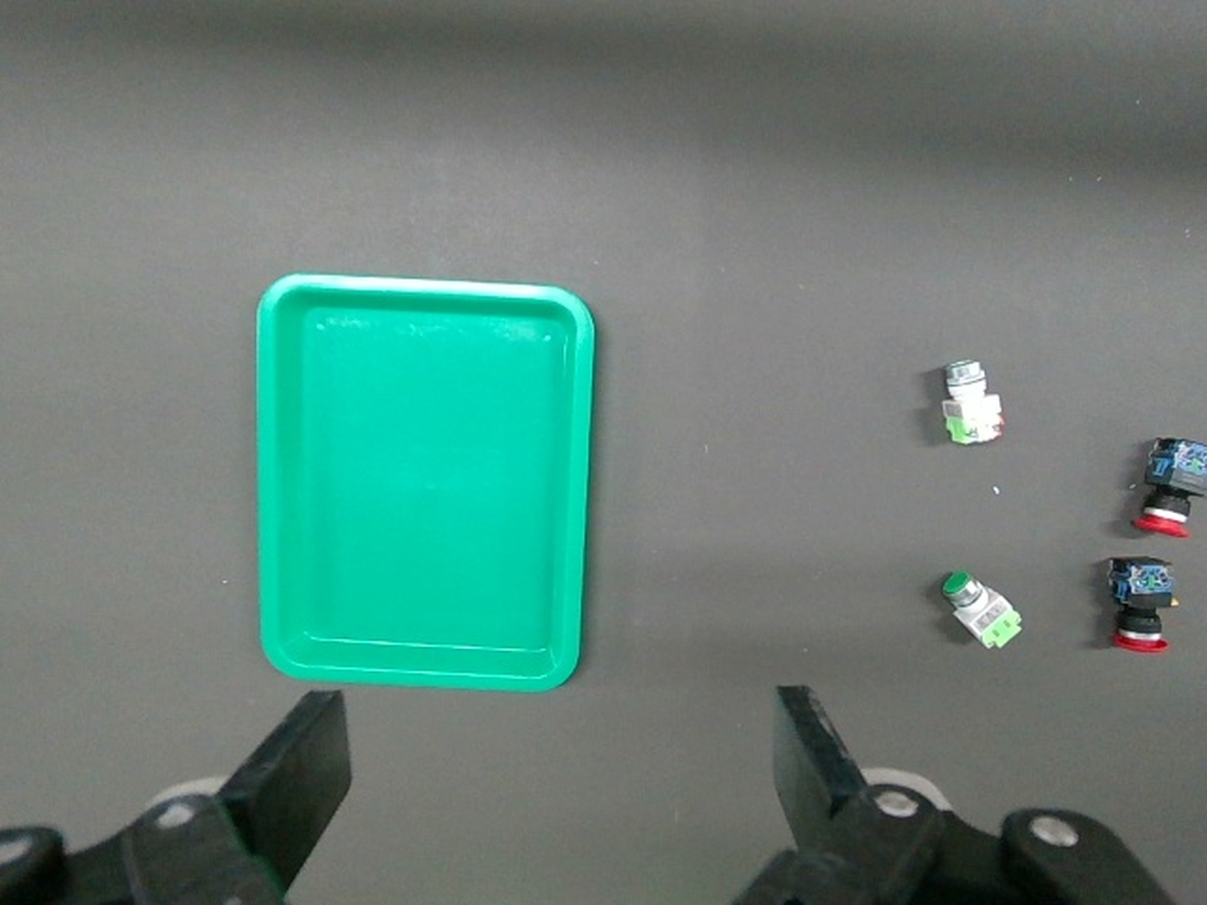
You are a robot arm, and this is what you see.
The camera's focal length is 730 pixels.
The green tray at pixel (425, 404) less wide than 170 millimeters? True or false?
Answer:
false
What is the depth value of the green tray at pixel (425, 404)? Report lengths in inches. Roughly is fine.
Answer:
approximately 24 inches
